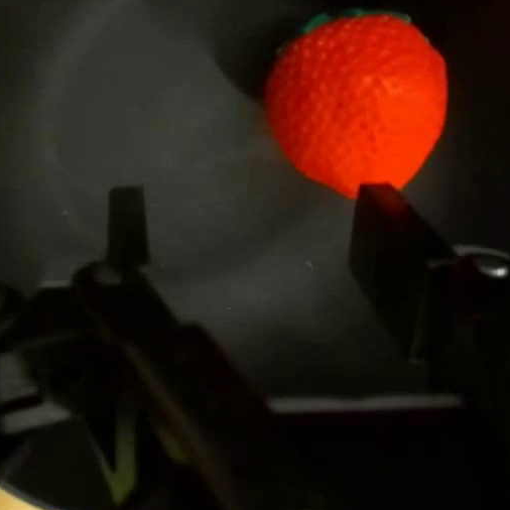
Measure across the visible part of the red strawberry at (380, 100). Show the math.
Physical size ≈ 4.2 cm
Edges: (270, 125), (445, 86)
Size in pixels = √((445 − 270)² + (125 − 86)²) = 179 px
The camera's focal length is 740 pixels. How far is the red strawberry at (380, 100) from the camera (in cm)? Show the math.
Distance = focal length × physical size ÷ size in pixels = 740 × 4.2 ÷ 179 = 17.4 cm
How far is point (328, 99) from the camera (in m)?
0.17
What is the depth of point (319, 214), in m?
0.23
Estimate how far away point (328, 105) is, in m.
0.17
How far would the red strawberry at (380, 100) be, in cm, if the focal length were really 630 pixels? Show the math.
Distance = focal length × physical size ÷ size in pixels = 630 × 4.2 ÷ 179 = 14.8 cm
